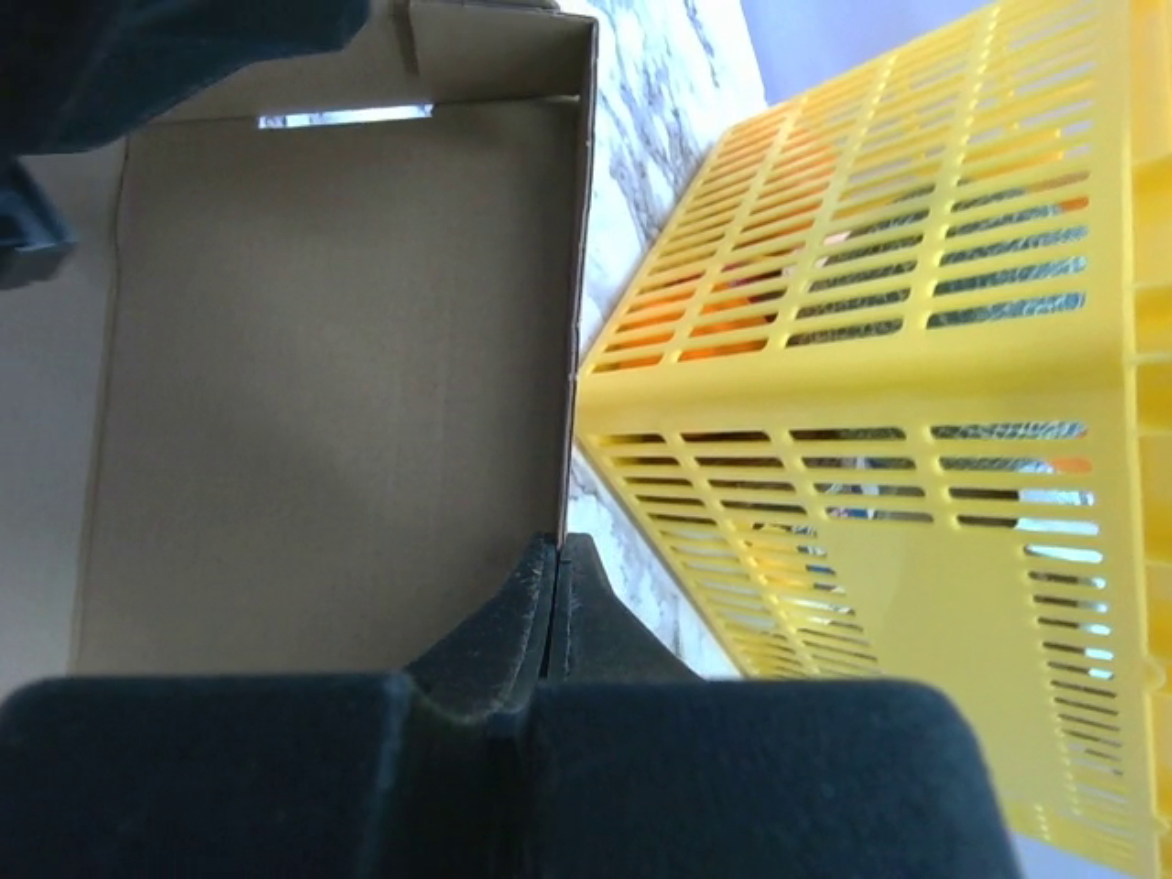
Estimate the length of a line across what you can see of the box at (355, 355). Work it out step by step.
True span ~ 11.6 cm
Opposite edges: (107, 337), (571, 371)
Span in the image = sqrt((571 - 107)**2 + (371 - 337)**2) = 465 px
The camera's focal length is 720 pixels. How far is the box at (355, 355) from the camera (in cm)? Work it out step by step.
Depth = focal length * true span / span in the image = 720 * 11.6 / 465 = 18.0 cm
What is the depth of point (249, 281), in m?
0.173
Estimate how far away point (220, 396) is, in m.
0.171
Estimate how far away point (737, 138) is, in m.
0.432
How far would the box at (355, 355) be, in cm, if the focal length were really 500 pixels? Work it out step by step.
Depth = focal length * true span / span in the image = 500 * 11.6 / 465 = 12.5 cm
